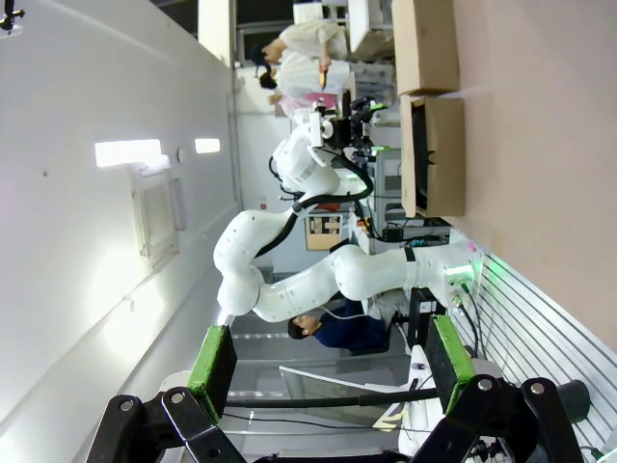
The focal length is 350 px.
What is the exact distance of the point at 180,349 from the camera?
134.12 inches

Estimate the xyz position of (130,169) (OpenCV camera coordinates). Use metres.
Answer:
(-1.445, -0.568, 2.570)

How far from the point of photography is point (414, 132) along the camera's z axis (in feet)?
2.33

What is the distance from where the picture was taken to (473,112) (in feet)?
1.92

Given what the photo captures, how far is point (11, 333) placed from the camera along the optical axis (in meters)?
1.25

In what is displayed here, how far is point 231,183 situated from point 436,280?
5.25 m

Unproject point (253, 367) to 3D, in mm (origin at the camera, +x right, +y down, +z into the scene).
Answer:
(-674, 1551, 4031)

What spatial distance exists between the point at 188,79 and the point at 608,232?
432.9 centimetres

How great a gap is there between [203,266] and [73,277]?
2463 mm

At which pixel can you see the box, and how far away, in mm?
(431, 126), 643 mm

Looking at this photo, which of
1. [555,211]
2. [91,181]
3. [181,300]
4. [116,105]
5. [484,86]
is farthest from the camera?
[181,300]

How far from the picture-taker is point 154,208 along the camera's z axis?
9.872 ft

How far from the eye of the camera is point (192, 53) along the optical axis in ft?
12.49

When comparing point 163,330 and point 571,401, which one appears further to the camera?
point 163,330

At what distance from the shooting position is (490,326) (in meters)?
0.82

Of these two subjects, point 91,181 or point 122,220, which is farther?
point 122,220

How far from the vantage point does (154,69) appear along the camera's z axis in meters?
2.87

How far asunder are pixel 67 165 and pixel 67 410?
4.901ft
